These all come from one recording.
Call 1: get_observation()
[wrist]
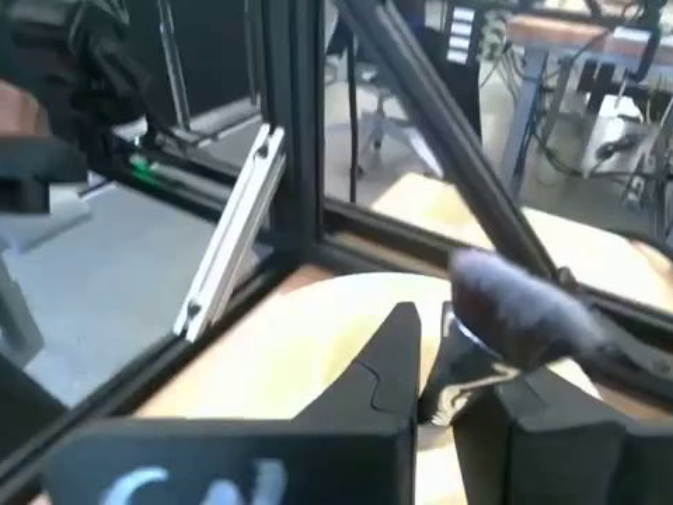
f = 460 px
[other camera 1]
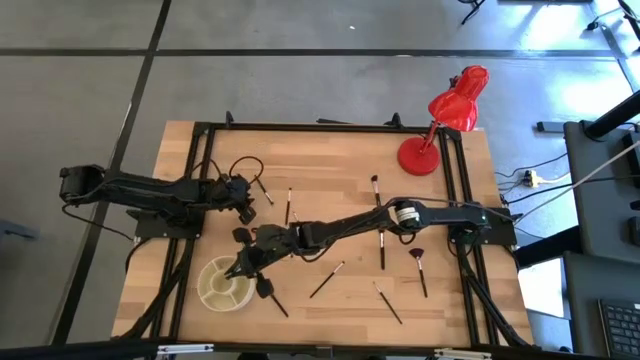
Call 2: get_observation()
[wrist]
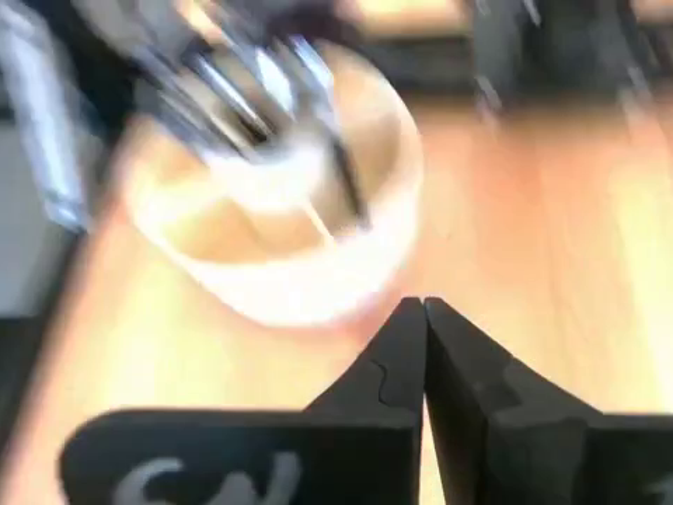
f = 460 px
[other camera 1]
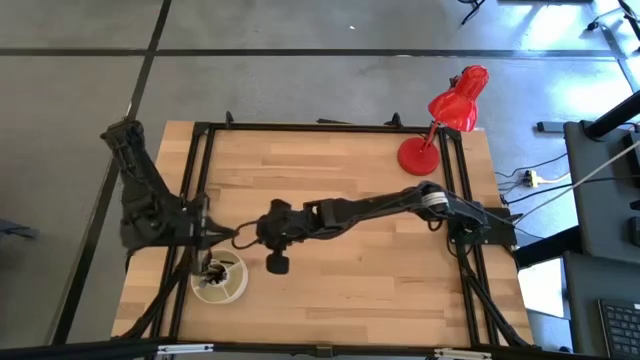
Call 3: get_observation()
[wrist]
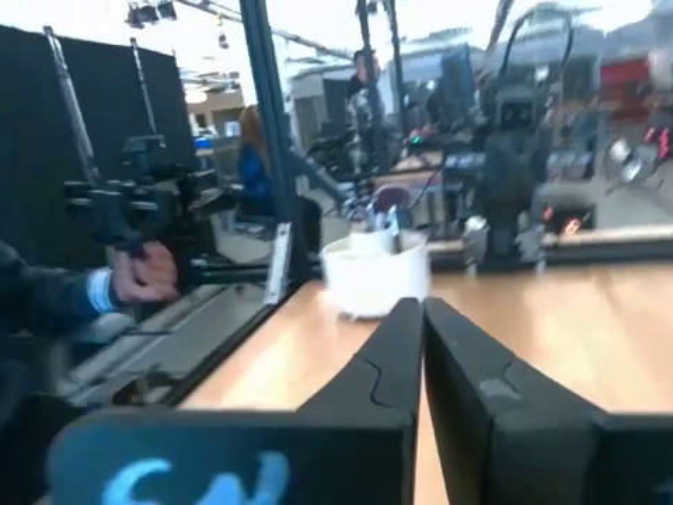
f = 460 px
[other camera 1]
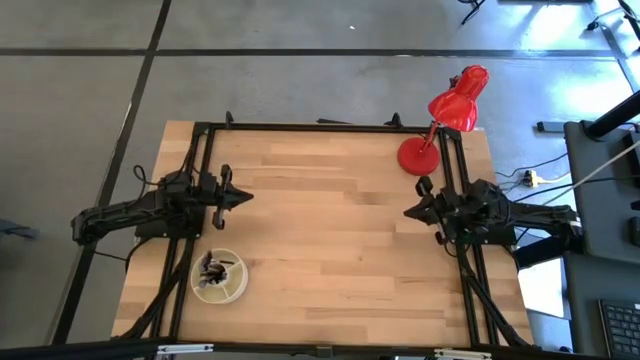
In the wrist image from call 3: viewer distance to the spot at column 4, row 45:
86 inches
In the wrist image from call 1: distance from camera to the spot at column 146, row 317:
12 inches
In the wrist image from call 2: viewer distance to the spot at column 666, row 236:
11 inches
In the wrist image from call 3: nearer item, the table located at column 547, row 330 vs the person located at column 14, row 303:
the table
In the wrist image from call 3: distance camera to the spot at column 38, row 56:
92 inches
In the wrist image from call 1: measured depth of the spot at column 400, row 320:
4 inches
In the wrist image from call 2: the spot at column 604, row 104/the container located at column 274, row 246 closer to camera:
the container located at column 274, row 246
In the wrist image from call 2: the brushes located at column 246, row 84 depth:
8 inches
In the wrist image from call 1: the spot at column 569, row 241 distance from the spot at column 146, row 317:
13 inches
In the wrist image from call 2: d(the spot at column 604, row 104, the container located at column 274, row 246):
11 inches
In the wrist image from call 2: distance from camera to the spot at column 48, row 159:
13 inches
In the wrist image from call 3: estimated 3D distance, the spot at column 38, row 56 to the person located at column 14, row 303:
88 inches
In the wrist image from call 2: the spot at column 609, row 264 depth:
10 inches
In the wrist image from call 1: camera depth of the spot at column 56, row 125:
16 inches
